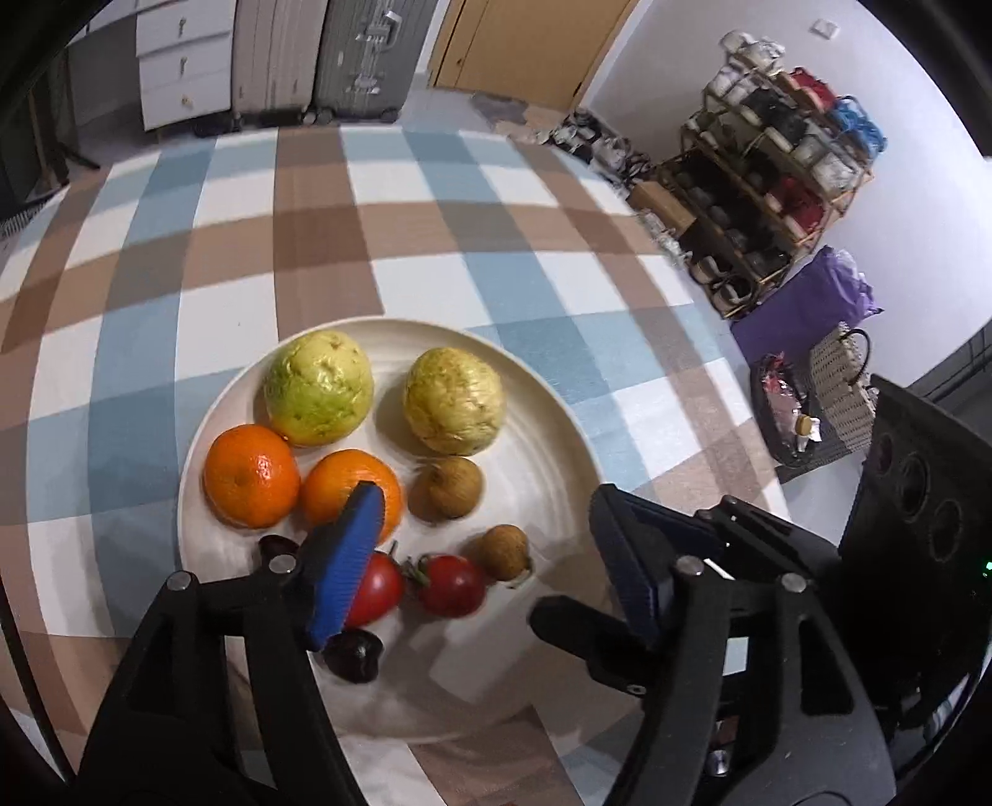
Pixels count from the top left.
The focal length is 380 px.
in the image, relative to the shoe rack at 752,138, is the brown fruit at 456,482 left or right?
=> Left
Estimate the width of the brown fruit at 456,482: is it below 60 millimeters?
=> Yes
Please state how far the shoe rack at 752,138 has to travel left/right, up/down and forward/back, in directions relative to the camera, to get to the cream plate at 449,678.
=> 1175 millimeters left, 1243 millimeters down and 912 millimeters back
